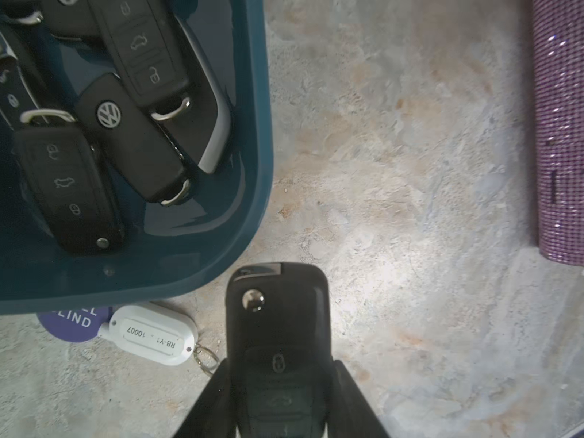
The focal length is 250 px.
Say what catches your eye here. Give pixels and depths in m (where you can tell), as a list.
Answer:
- purple tag (73, 320): 0.150 m
- table (418, 228): 0.159 m
- storage box (260, 158)
- car key (277, 314): 0.074 m
- white tag (152, 335): 0.147 m

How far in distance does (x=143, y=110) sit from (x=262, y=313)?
4.44 inches

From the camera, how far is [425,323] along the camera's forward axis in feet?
0.548

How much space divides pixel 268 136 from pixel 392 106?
0.090 metres

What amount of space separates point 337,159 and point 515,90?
0.113m

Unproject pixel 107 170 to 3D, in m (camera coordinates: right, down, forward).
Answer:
(-0.096, -0.024, 0.126)

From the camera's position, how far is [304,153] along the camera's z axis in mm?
149

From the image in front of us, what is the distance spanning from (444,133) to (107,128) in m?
0.188

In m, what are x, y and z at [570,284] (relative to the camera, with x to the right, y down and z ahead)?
(0.190, 0.042, 0.170)

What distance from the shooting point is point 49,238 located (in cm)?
14.2

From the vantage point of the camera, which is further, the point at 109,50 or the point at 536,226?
the point at 536,226

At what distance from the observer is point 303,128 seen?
0.481 ft

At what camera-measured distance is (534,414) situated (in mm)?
181

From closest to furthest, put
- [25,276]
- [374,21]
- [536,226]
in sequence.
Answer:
1. [25,276]
2. [374,21]
3. [536,226]

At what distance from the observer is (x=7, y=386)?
155mm

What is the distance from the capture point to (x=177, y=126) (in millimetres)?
124

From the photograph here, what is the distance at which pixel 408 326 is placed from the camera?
16.6 centimetres

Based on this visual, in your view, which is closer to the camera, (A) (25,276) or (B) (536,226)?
(A) (25,276)
